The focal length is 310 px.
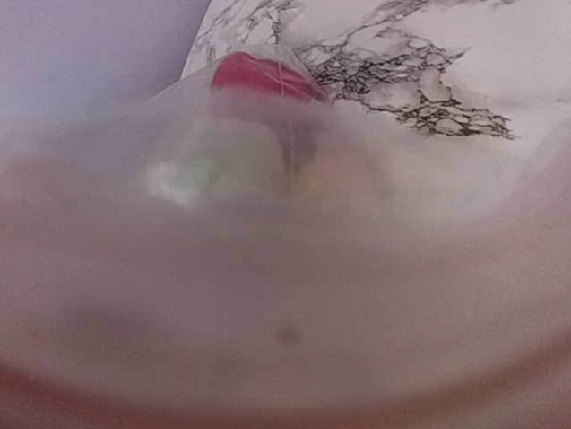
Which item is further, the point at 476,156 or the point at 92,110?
the point at 92,110

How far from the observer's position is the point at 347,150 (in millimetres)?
181

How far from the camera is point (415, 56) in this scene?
15.9 centimetres

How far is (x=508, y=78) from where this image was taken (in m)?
0.115

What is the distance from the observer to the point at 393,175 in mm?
163

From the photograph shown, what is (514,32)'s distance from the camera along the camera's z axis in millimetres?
111

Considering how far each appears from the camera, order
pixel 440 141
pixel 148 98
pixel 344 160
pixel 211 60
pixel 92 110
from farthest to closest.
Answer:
pixel 148 98 → pixel 92 110 → pixel 211 60 → pixel 344 160 → pixel 440 141

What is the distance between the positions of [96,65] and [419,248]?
636mm

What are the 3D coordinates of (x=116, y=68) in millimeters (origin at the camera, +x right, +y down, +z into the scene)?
(-338, -292, 508)

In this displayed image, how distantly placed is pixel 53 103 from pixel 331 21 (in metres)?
0.548

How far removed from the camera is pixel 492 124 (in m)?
0.122

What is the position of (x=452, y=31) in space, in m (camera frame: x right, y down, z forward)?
(0.097, -0.105, 0.140)

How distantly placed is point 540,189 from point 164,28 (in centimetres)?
67.9

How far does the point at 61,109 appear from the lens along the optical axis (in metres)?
0.471

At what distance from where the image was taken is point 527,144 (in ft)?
0.355

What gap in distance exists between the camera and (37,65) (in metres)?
0.411

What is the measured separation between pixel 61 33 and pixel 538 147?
0.706m

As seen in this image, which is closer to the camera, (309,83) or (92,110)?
(309,83)

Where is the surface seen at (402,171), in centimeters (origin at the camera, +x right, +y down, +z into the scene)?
(6.4, -2.3, 15.9)

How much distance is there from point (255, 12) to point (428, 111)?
29.0 cm

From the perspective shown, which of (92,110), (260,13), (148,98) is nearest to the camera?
(260,13)

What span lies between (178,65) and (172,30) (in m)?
0.083
